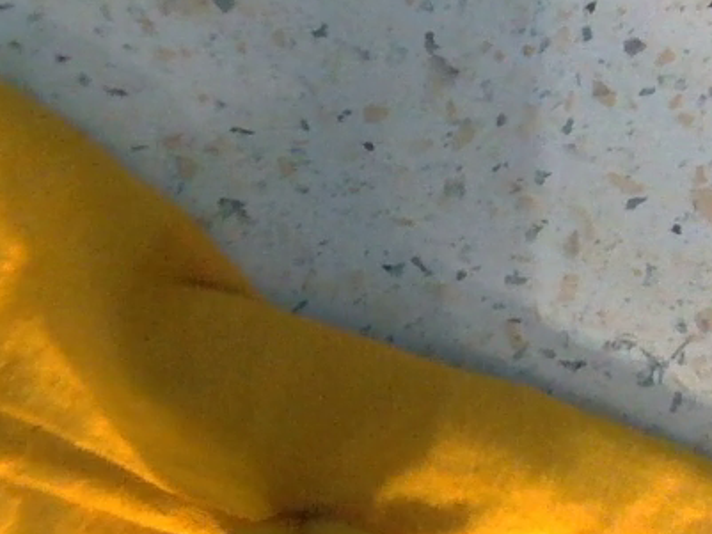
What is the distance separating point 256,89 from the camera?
0.088m

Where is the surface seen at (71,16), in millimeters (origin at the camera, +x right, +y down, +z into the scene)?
(-35, -31, 84)

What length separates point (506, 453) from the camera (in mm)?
92

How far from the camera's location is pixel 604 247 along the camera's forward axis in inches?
3.81

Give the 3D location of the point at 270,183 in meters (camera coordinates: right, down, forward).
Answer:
(-0.011, -0.011, 0.090)

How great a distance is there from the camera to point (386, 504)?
0.092 metres

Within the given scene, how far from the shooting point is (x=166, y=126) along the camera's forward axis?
0.287ft

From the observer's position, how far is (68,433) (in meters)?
0.088

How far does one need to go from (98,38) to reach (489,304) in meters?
0.061

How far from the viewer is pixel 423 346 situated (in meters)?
0.095

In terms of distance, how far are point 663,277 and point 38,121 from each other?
8.4 cm

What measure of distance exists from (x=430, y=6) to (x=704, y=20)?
0.036m

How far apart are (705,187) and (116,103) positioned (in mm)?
79

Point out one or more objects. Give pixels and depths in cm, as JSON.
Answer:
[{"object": "t-shirt", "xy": [79, 341], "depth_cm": 8.3}]

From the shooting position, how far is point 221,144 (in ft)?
0.291
